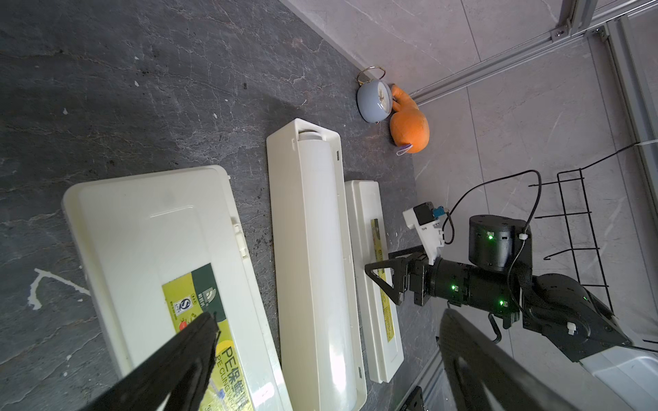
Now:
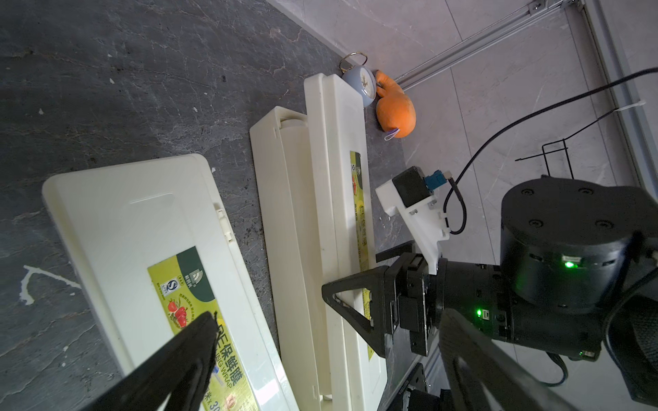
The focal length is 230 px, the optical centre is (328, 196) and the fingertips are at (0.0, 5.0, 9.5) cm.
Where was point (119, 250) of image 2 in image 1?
[135, 265]
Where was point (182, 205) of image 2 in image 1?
[200, 219]
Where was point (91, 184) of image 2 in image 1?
[115, 195]
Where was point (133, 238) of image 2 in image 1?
[150, 252]
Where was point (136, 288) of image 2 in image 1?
[149, 306]
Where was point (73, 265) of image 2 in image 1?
[85, 271]
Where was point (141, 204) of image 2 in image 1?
[161, 217]
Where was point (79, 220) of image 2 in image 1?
[98, 232]
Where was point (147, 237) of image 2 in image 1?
[164, 252]
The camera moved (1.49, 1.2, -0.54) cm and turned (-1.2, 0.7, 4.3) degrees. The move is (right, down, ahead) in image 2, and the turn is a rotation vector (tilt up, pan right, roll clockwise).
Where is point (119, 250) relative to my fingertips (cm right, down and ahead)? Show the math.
Match in image 1: (135, 265)
Lens distortion: small
Corrected for the turn = (135, 265) rotated by (1.2, -0.7, -4.3) degrees = (137, 275)
Disparity in y = 275 - 250 = 25 px
Pixels from centre = 275 - 196 = 79 px
Depth = (focal length × move down - pixels from centre × move ahead) / disparity = (230 × 1.2 - 79 × (-0.54)) / 25 = (276 - (-42.66)) / 25 = 318.66 / 25 = 12.7 cm
Right of the camera ≈ -11.6 cm
Down from the camera ≈ 2.8 cm
Offset = (right, down, depth) - fingertips = (-11.6, 2.8, 12.7) - (0.0, 5.0, 9.5) = (-11.6, -2.2, 3.2) cm
Between the fingers? no
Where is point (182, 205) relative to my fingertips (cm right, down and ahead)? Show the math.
Match in image 1: (200, 219)
Lens distortion: small
Corrected for the turn = (200, 219) rotated by (1.2, -0.7, -4.3) degrees = (199, 224)
Disparity in y = 224 - 205 = 19 px
Pixels from centre = 224 - 196 = 28 px
Depth = (focal length × move down - pixels from centre × move ahead) / disparity = (230 × 1.2 - 28 × (-0.54)) / 19 = (276 - (-15.12)) / 19 = 291.12 / 19 = 15.3 cm
Right of the camera = (x - centre x) × depth / focal length = (182 - 328) × 15.3 / 230 = -9.7 cm
Down from the camera = (y - centre y) × depth / focal length = (205 - 196) × 15.3 / 230 = 0.6 cm
Offset = (right, down, depth) - fingertips = (-9.7, 0.6, 15.3) - (0.0, 5.0, 9.5) = (-9.7, -4.4, 5.8) cm
Between the fingers? no
